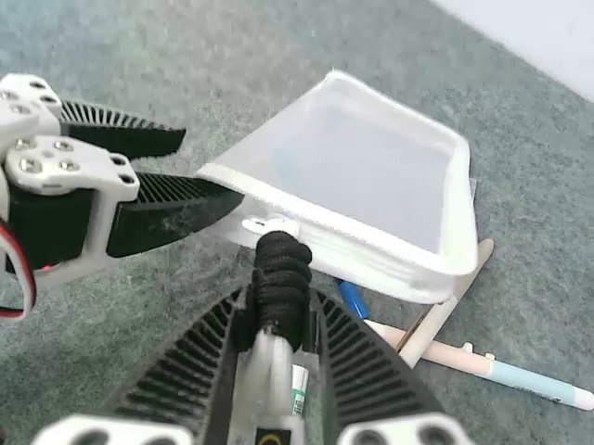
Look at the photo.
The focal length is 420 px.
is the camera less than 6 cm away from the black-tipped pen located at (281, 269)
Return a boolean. false
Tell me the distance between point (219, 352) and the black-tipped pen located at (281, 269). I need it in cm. 4.2 cm
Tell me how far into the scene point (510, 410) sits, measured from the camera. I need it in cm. 26.6 cm
